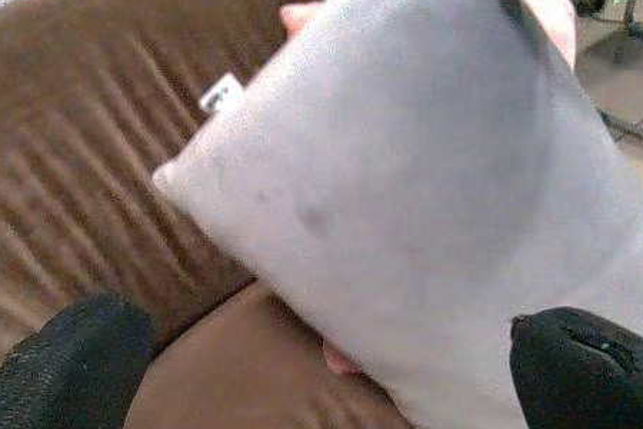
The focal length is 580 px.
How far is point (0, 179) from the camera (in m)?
0.564
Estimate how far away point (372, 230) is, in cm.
35.4
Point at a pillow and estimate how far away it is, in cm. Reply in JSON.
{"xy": [417, 173], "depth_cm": 33.3}
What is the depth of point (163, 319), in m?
0.694
